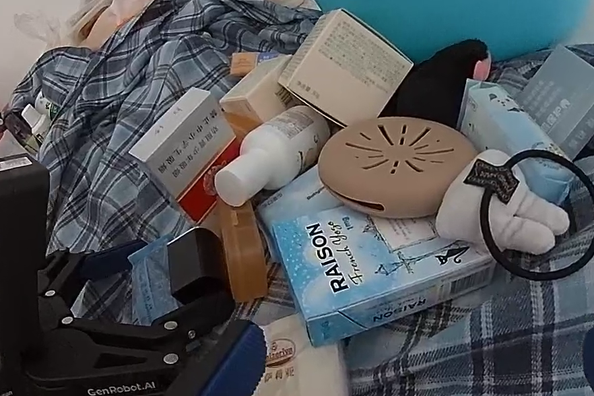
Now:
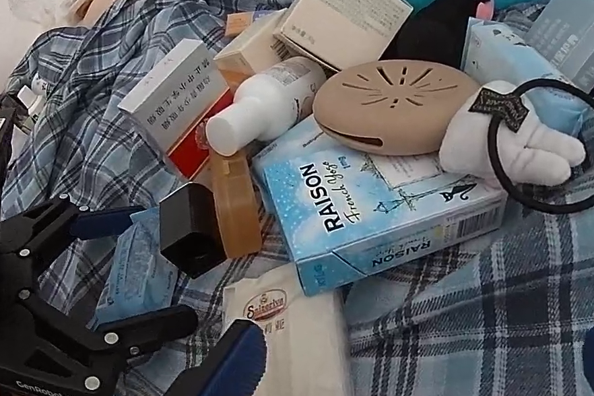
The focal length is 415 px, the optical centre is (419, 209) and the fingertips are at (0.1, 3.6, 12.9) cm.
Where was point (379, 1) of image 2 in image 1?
[381, 56]
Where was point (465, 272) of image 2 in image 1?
[457, 329]
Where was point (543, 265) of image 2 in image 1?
[528, 325]
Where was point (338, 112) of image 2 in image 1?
[342, 176]
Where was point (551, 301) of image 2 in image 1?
[534, 355]
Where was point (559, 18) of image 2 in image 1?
[552, 80]
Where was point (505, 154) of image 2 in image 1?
[496, 223]
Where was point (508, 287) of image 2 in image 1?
[495, 343]
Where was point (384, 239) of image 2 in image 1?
[385, 299]
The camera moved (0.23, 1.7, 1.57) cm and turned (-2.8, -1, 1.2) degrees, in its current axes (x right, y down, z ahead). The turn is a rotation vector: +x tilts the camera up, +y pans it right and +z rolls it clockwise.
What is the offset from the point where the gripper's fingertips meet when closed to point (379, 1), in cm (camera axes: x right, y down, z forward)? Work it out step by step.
Match in image 1: (381, 56)
Lens distortion: too large to triangulate
Depth by eye ≈ 21.2 cm
Right of the camera ≈ -2.3 cm
Down from the camera ≈ -11.8 cm
From the fingertips = (right, down, depth) - fingertips = (-2.3, -11.8, 21.2) - (0.1, 3.6, 12.9) = (-2.4, -15.4, 8.3) cm
Between the fingers? no
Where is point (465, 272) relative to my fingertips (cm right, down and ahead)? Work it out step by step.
Match in image 1: (457, 329)
Lens distortion: too large to triangulate
Depth by eye ≈ 14.3 cm
Right of the camera = (x - centre x) * depth / focal length = (465 - 419) * 14.3 / 415 = 1.6 cm
Down from the camera = (y - centre y) * depth / focal length = (272 - 209) * 14.3 / 415 = 2.2 cm
From the fingertips = (right, down, depth) - fingertips = (1.6, 2.2, 14.3) - (0.1, 3.6, 12.9) = (1.5, -1.4, 1.4) cm
Between the fingers? no
